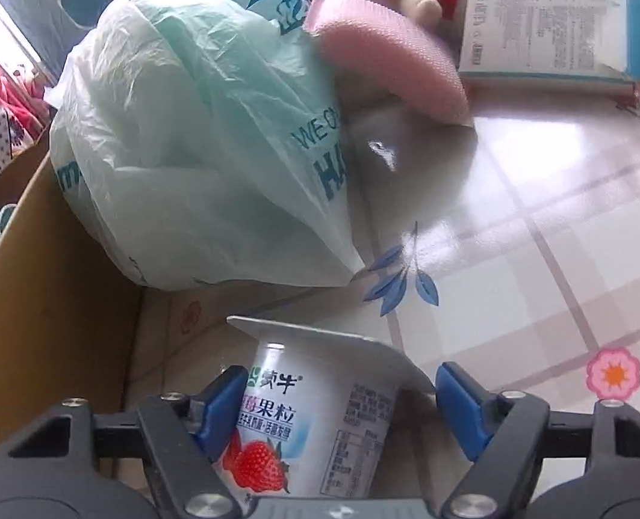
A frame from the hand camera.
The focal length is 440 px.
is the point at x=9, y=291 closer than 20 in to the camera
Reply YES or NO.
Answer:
YES
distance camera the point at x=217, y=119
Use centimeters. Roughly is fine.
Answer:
18 cm
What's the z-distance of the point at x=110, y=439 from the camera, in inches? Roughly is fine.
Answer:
3 in
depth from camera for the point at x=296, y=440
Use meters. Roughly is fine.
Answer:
0.11 m
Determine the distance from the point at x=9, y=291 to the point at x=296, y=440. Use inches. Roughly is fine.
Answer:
8 in
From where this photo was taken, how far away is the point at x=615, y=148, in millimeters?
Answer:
182 mm
